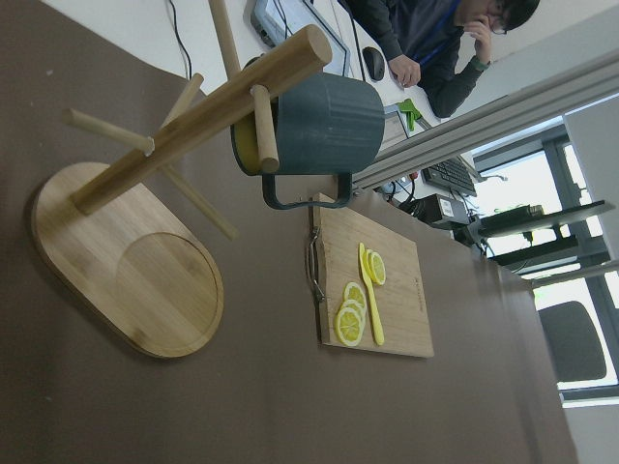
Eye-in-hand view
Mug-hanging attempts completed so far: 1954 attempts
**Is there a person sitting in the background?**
Yes

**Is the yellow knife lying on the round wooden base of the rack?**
No

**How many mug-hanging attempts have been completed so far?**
1954 attempts

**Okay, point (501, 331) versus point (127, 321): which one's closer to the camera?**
point (127, 321)

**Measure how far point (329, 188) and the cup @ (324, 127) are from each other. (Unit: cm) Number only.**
45.4

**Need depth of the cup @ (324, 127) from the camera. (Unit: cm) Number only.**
32.2

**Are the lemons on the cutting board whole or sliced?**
Sliced

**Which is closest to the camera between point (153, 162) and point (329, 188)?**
point (153, 162)

